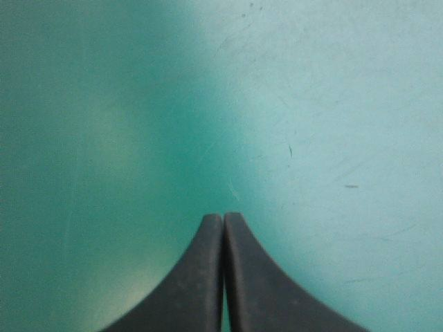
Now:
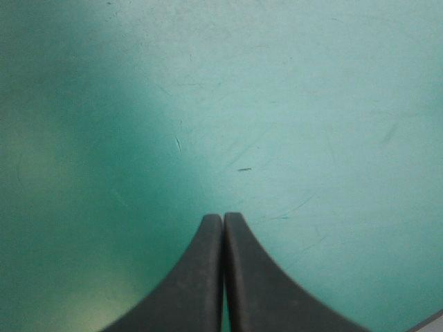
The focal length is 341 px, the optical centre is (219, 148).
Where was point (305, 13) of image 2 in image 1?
[435, 44]
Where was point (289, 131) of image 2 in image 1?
[402, 158]
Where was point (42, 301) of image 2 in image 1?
[158, 264]
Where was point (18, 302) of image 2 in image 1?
[139, 261]
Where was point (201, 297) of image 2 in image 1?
on the gripper
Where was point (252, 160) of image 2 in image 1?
[360, 179]
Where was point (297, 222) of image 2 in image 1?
[398, 246]
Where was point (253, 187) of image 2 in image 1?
[358, 204]
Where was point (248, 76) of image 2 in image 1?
[367, 98]
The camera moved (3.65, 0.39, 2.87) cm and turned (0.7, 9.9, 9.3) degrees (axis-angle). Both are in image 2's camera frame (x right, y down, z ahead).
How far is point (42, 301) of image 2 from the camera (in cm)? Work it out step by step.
Same point in image 1: (158, 264)
Lens distortion: small
With the camera's turn undone = (158, 264) rotated by (-0.7, -9.9, -9.3) degrees = (116, 287)
Parallax in x = 116 - 42 = 74 px
Pixels from centre = 116 - 219 = -103 px
Depth = (focal length × move right - pixels from centre × move ahead) / parallax = (341 × 3.65 - (-103) × 2.87) / 74 = (1244.65 - (-295.61)) / 74 = 1540.26 / 74 = 20.8 cm
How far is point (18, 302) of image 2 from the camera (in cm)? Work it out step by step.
Same point in image 1: (139, 261)
Lens distortion: small
With the camera's turn undone = (139, 261) rotated by (-0.7, -9.9, -9.3) degrees = (95, 289)
Parallax in x = 95 - 18 = 77 px
Pixels from centre = 95 - 219 = -124 px
Depth = (focal length × move right - pixels from centre × move ahead) / parallax = (341 × 3.65 - (-124) × 2.87) / 77 = (1244.65 - (-355.88)) / 77 = 1600.53 / 77 = 20.8 cm
